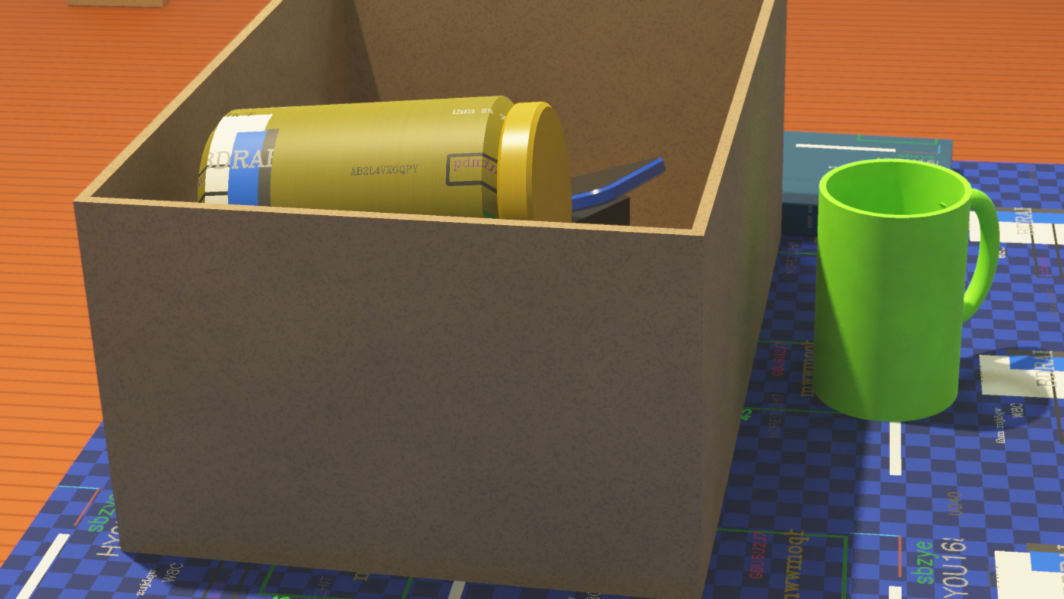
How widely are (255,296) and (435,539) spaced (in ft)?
0.43

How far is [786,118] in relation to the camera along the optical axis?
3.29m

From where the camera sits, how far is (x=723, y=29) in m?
1.16

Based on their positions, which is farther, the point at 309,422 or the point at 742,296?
the point at 742,296

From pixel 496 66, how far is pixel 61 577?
42.6cm

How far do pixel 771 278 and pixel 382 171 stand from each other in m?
0.36

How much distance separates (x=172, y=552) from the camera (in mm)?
918

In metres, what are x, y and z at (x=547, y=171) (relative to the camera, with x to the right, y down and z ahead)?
(0.007, -0.055, 0.880)

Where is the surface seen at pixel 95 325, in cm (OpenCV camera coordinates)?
(-18.4, 1.1, 87.3)

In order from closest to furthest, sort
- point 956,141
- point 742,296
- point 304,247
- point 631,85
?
point 304,247 < point 742,296 < point 631,85 < point 956,141

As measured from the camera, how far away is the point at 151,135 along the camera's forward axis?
3.002ft

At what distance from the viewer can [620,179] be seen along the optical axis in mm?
1008

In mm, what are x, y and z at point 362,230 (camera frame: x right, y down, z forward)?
(-68, -28, 828)

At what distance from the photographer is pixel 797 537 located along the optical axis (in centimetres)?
91.7

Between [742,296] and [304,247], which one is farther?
[742,296]

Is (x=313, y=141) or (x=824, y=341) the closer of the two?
(x=313, y=141)

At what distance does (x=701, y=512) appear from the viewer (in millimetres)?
855

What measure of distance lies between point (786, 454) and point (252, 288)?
28.2cm

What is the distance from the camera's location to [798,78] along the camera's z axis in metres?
3.45

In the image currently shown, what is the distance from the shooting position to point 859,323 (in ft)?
3.25

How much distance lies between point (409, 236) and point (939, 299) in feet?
0.96

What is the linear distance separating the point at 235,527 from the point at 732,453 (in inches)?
9.37

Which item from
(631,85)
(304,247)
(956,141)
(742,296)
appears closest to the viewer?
(304,247)
